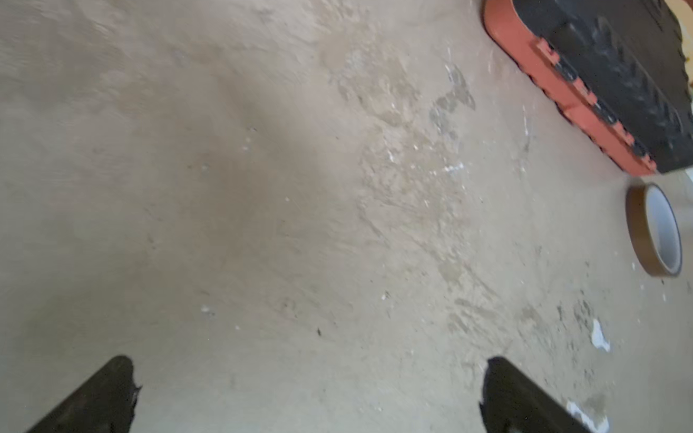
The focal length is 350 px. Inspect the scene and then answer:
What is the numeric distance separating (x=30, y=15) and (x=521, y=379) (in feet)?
0.61

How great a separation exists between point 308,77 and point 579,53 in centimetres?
22.5

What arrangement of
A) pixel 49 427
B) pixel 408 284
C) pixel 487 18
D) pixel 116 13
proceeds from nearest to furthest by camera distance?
1. pixel 49 427
2. pixel 116 13
3. pixel 408 284
4. pixel 487 18

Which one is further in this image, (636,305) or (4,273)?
(636,305)

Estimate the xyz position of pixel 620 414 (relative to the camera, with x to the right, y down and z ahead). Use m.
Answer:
(0.216, 0.146, 0.327)

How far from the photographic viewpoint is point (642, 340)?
1.230 ft

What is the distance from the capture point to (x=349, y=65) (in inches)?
7.83

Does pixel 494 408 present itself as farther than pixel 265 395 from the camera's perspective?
No

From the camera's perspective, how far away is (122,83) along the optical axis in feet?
0.41

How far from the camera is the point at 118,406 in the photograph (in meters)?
0.09

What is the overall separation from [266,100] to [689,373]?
515mm

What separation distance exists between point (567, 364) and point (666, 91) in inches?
9.77

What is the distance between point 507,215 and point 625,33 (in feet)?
0.62

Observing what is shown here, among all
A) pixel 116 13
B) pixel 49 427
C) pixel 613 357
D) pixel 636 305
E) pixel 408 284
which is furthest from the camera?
pixel 636 305

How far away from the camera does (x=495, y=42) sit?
0.967 ft

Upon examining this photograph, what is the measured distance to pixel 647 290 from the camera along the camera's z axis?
0.40 metres

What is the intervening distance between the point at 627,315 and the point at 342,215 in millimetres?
324

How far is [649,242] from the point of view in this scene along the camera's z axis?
0.39m

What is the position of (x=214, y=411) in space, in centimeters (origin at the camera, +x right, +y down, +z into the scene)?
(-5.1, 6.8, 13.7)

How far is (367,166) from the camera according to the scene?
0.20 meters

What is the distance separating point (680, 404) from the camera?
0.40 metres

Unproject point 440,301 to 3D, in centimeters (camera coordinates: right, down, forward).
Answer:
(5.3, 4.5, 21.9)
